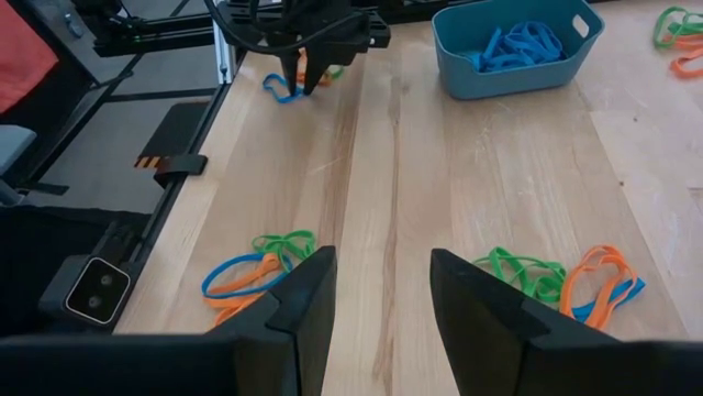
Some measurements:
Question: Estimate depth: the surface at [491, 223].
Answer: 11.6 inches.

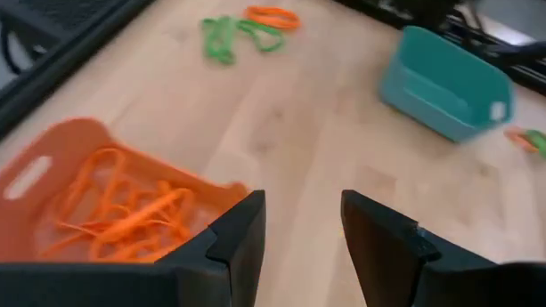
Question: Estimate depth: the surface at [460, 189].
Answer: 13.0 inches.

